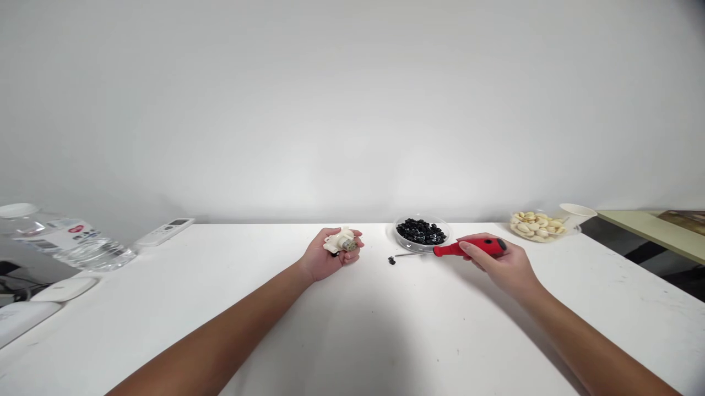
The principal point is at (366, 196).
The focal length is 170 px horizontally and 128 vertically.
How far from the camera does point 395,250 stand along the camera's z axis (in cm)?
42.1

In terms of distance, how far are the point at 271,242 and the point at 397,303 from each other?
35.9 cm

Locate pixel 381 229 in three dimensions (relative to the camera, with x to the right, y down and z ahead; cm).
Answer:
(4.2, 12.5, 49.5)

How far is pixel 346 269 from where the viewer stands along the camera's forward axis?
0.365 m

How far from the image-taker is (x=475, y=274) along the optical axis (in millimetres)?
359

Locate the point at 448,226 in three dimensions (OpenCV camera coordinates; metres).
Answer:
(0.200, 0.099, 0.423)

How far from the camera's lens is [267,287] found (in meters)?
0.288

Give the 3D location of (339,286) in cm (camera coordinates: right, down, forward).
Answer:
(-5.2, 23.1, 33.2)

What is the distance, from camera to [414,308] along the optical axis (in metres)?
0.297

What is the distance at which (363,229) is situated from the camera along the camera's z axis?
0.497 m

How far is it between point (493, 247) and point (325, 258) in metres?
0.294

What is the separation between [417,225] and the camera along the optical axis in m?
0.447

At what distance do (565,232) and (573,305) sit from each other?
206 mm

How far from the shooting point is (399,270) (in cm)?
36.7

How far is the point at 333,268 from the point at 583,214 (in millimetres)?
646

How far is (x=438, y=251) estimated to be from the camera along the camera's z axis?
33.1cm
